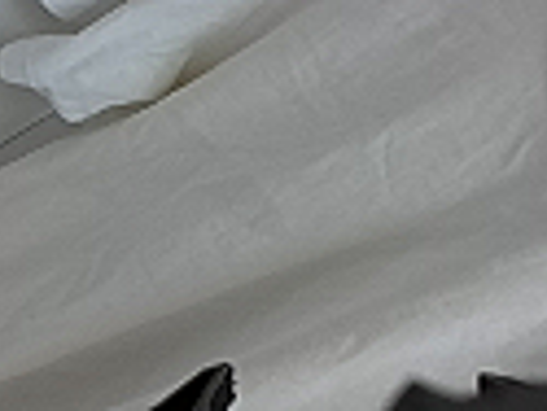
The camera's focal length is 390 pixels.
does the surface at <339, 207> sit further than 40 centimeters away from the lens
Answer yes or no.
no
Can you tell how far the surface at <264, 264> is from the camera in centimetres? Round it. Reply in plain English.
About 23 centimeters.
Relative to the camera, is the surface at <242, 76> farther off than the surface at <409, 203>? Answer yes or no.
yes
